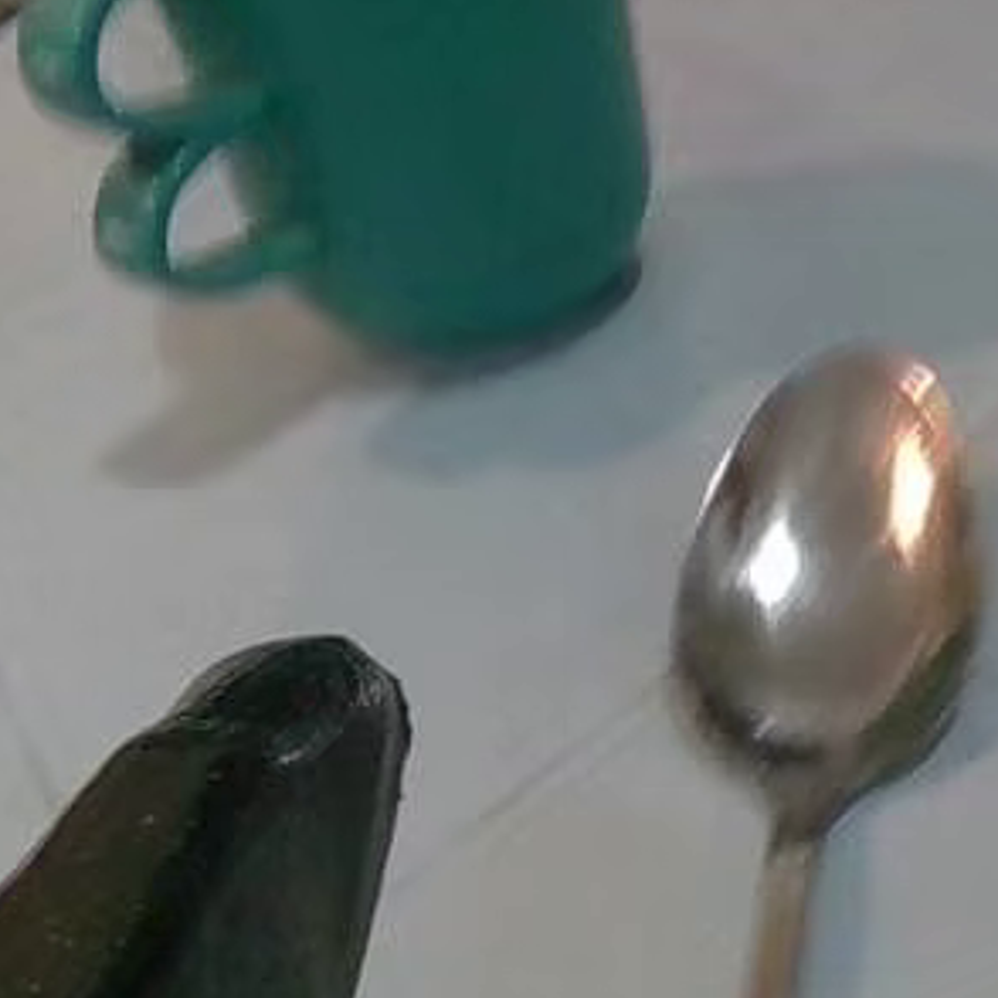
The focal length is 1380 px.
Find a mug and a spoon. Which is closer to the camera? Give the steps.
Mug: at (398, 8), depth: about 19.9 cm
Spoon: at (826, 602), depth: about 16.9 cm
Depths: 16.9 < 19.9
Closer to the camera: spoon
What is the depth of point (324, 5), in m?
0.195
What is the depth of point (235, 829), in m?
0.073
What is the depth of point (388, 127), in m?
0.210
